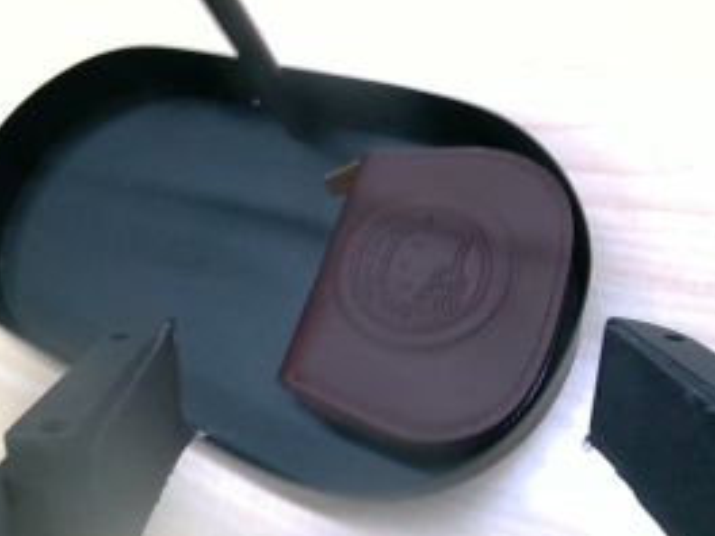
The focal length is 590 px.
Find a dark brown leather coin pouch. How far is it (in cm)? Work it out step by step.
Location: (448, 288)
Edges: (388, 440), (489, 149)
Apparent size = √((489 - 388)² + (440 - 149)²) = 308 px
Real size ≈ 10.7 cm
Depth = focal length × real size / apparent size = 590 × 10.7 / 308 = 20.5 cm
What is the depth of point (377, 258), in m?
0.20
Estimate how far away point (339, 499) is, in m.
0.21
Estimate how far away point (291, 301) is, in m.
0.24
